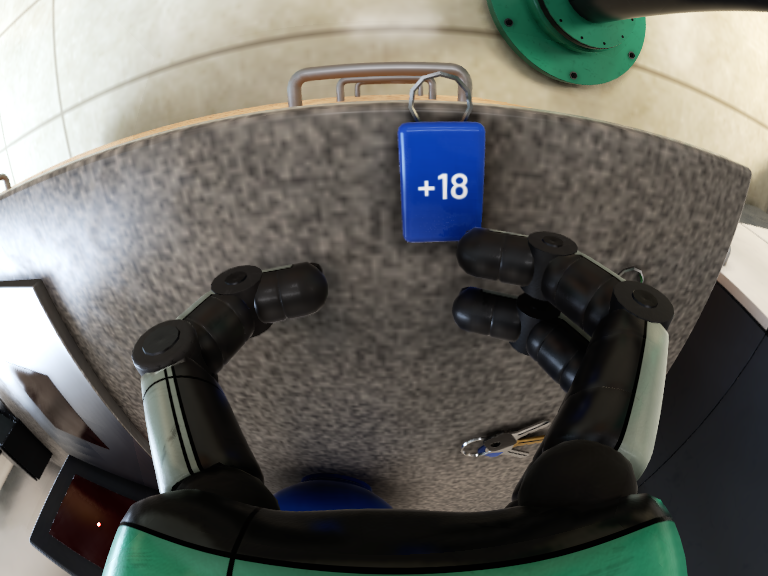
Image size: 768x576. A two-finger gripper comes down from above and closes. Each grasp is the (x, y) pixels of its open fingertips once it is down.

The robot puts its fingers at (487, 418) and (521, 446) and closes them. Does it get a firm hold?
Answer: Yes

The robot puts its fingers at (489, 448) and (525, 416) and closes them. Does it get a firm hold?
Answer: No

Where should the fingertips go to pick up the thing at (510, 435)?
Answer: [[492, 422], [519, 442]]

